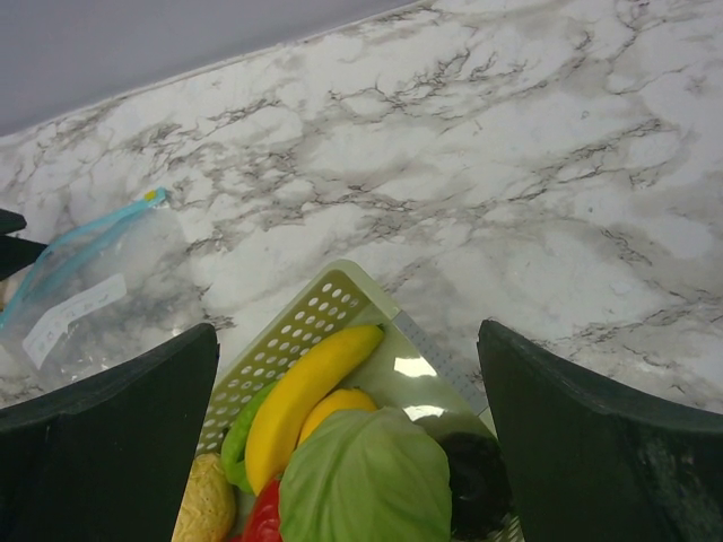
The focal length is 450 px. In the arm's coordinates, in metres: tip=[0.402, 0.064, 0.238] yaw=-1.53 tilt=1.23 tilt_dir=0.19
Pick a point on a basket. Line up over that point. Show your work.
Basket: pixel (402, 373)
Where the gripper would land: (440, 373)
Gap right in the picture ≈ -0.048 m
Gap up in the picture ≈ 0.010 m
Picture right, in the arm's axes = (cos(yaw), sin(yaw)) = (cos(-1.53), sin(-1.53)) = (0.041, -0.999)
Picture up, in the arm's axes = (-sin(yaw), cos(yaw)) = (0.999, 0.041)
Move = gap right × picture right + gap up × picture up = -0.048 × (0.041, -0.999) + 0.010 × (0.999, 0.041) = (0.008, 0.048) m
Target = tip + move = (0.402, 0.064) + (0.008, 0.048) = (0.410, 0.112) m
Length of the move = √(0.008² + 0.048²) = 0.049 m
Already lined up (within 0.02 m)? 0.049 ≥ 0.02, so no
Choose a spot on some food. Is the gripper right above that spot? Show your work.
Food: pixel (320, 369)
Where the gripper would land: (440, 373)
Gap right in the picture ≈ -0.097 m
Gap up in the picture ≈ 0.010 m
Picture right, in the arm's axes = (cos(yaw), sin(yaw)) = (cos(-1.53), sin(-1.53)) = (0.041, -0.999)
Picture up, in the arm's axes = (-sin(yaw), cos(yaw)) = (0.999, 0.041)
Move = gap right × picture right + gap up × picture up = -0.097 × (0.041, -0.999) + 0.010 × (0.999, 0.041) = (0.006, 0.097) m
Target = tip + move = (0.402, 0.064) + (0.006, 0.097) = (0.408, 0.161) m
Length of the move = √(0.006² + 0.097²) = 0.097 m
Lined up (within 0.02 m)? 0.097 ≥ 0.02, so no
